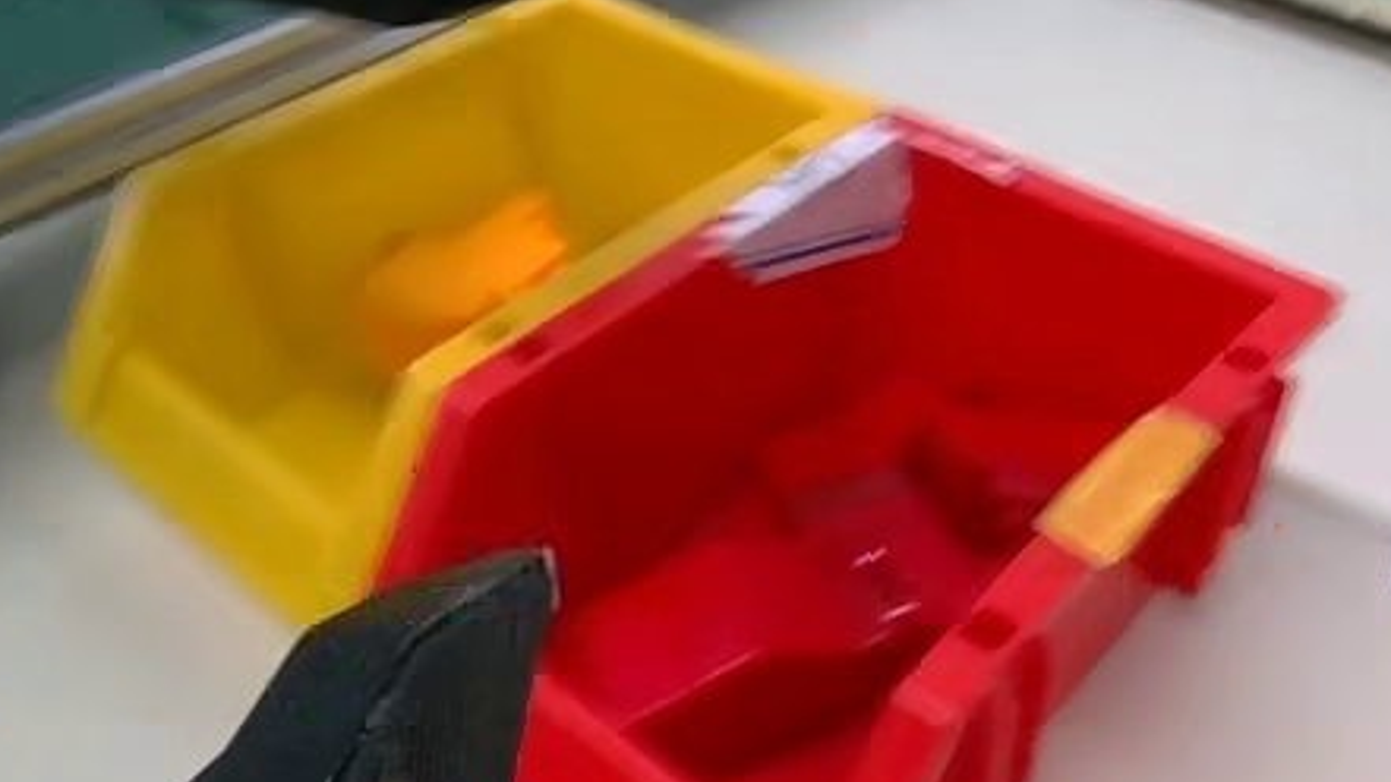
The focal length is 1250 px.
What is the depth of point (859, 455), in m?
0.307
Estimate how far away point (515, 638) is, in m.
0.094
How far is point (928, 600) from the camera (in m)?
0.272
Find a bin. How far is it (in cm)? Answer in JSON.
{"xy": [272, 212], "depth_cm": 30.3}
